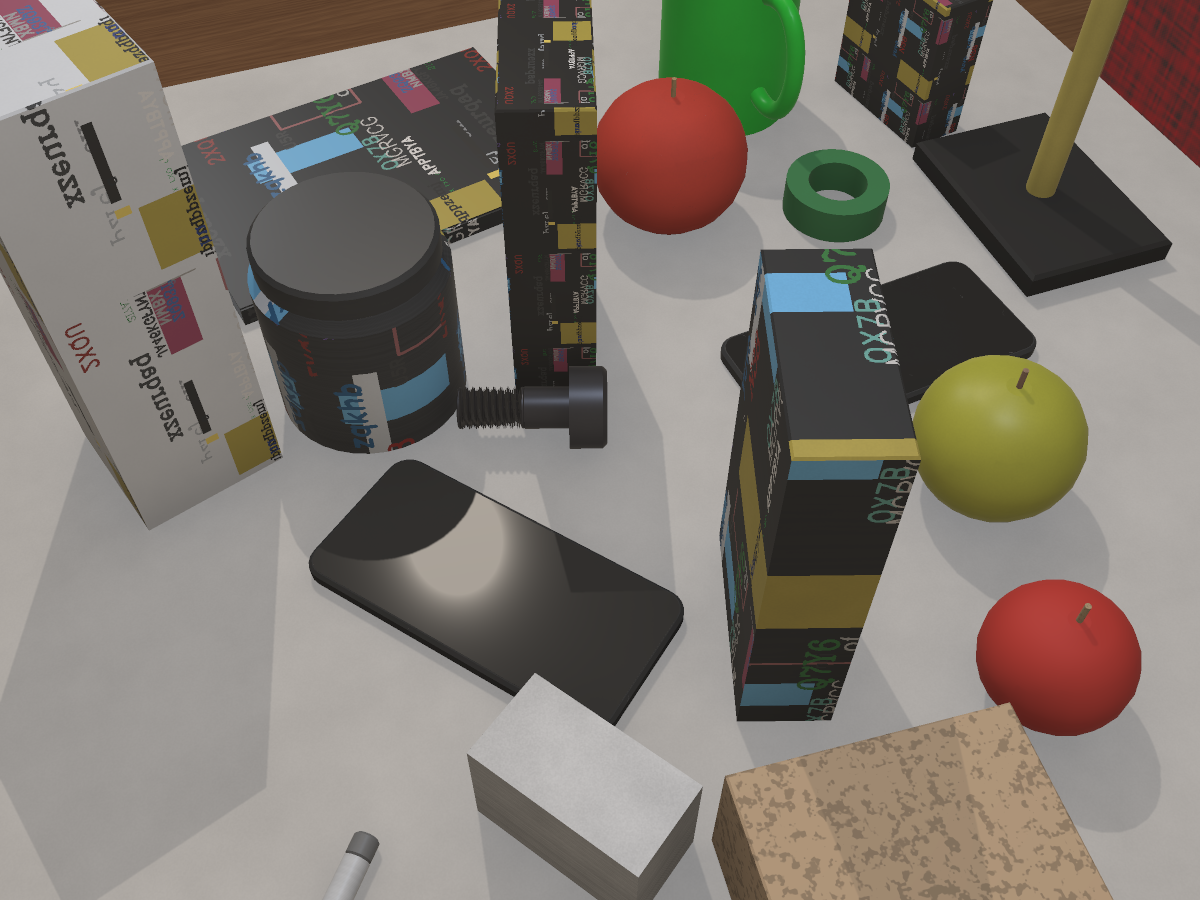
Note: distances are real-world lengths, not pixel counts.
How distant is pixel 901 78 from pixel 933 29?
4.2cm

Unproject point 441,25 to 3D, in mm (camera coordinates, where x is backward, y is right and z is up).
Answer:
(-2368, -312, 835)

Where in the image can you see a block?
(583, 794)

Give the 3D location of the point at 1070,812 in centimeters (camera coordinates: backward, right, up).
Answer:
(-45.4, 17.7, -13.7)

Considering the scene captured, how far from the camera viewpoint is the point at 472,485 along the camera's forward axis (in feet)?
1.800

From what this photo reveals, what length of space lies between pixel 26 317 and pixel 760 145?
41.0 cm

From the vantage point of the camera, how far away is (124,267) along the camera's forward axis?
436mm

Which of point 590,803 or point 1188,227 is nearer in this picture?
point 590,803

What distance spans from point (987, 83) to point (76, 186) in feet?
1.815

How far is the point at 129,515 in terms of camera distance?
537 millimetres

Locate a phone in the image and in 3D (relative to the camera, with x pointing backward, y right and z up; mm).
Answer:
(497,590), at (-504, -43, -59)

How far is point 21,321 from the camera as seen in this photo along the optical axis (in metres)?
0.612

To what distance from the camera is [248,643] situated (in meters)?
0.497

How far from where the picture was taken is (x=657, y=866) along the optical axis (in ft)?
1.337

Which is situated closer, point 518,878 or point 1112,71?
point 518,878

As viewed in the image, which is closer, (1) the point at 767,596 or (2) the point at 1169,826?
(1) the point at 767,596

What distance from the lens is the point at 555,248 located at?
0.502m

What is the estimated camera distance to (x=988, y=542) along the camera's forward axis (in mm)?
530

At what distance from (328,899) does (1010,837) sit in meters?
0.233
